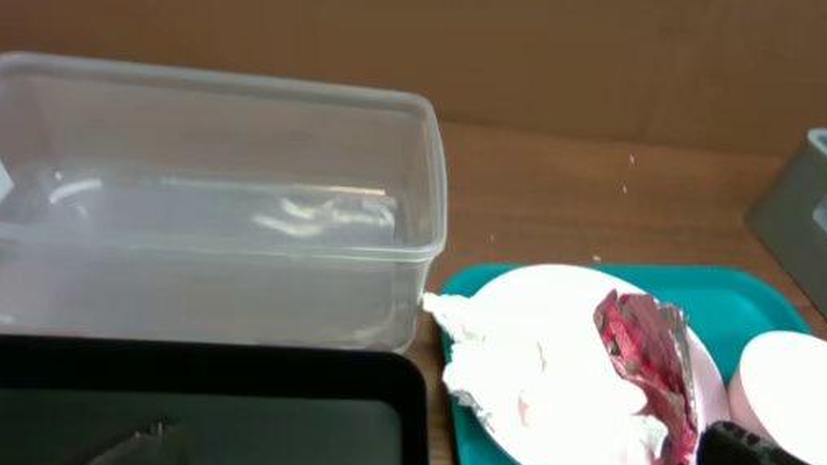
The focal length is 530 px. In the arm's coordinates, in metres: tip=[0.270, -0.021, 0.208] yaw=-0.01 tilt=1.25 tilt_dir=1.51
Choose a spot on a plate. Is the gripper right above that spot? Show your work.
Plate: pixel (547, 295)
Spot straight below the gripper: below the picture
Error right in the picture ~ 0.117 m
Error up in the picture ~ 0.229 m
Picture right, in the arm's axes = (cos(yaw), sin(yaw)) = (cos(-0.01), sin(-0.01)) = (1.000, -0.010)
Picture up, in the arm's axes = (-sin(yaw), cos(yaw)) = (0.010, 1.000)
Move = error right * picture right + error up * picture up = 0.117 * (1.000, -0.010) + 0.229 * (0.010, 1.000) = (0.119, 0.228) m
Goal = tip + move = (0.270, -0.021) + (0.119, 0.228) = (0.389, 0.207) m
Distance to move = sqrt(0.119**2 + 0.228**2) = 0.257 m
Lined up (within 0.02 m)? 0.257 >= 0.02, so no
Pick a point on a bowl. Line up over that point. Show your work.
Bowl: pixel (809, 397)
Spot straight below the gripper: below the picture
Error right in the picture ~ 0.296 m
Error up in the picture ~ 0.151 m
Picture right, in the arm's axes = (cos(yaw), sin(yaw)) = (cos(-0.01), sin(-0.01)) = (1.000, -0.010)
Picture up, in the arm's axes = (-sin(yaw), cos(yaw)) = (0.010, 1.000)
Move = error right * picture right + error up * picture up = 0.296 * (1.000, -0.010) + 0.151 * (0.010, 1.000) = (0.298, 0.148) m
Goal = tip + move = (0.270, -0.021) + (0.298, 0.148) = (0.568, 0.127) m
Distance to move = sqrt(0.298**2 + 0.148**2) = 0.333 m
Lined up before moving (within 0.02 m)? 0.333 >= 0.02, so no
